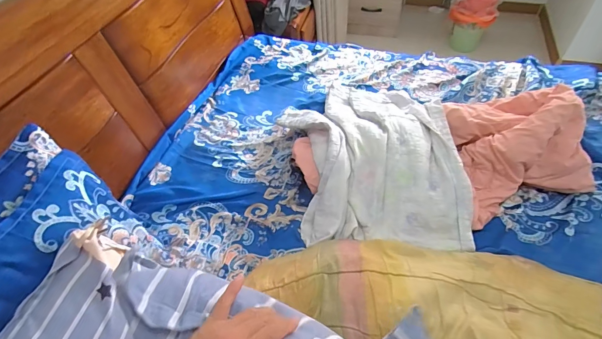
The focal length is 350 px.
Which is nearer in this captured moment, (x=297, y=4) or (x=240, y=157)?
(x=240, y=157)

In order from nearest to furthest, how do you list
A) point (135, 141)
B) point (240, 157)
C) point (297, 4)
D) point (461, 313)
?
point (461, 313), point (135, 141), point (240, 157), point (297, 4)

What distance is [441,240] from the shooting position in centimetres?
99.4

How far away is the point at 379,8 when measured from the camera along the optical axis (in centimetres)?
264.7

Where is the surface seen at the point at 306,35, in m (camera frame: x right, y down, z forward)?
(0.037, -0.840, 2.203)

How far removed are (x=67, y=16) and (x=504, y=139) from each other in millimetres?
1311

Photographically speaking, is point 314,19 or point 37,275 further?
point 314,19

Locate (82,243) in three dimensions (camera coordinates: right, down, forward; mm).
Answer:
(-425, 144, 682)

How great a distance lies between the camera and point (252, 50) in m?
1.769

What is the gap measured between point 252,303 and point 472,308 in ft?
2.159

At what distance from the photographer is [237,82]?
161.1 centimetres

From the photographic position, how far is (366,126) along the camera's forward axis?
1.144 m

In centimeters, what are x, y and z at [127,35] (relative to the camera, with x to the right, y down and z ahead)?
(-57.0, -44.1, 115.3)

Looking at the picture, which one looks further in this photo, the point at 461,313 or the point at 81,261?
the point at 461,313

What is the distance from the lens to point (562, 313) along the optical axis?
2.774 ft

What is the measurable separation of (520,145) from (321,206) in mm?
617

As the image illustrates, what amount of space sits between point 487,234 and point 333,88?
0.827 m

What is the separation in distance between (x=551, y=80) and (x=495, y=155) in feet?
2.038

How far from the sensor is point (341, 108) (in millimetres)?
1352

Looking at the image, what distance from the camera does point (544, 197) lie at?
109.8 cm

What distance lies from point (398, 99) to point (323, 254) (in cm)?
73.5

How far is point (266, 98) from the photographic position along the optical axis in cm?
155.8

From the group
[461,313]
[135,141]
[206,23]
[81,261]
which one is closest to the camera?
[81,261]
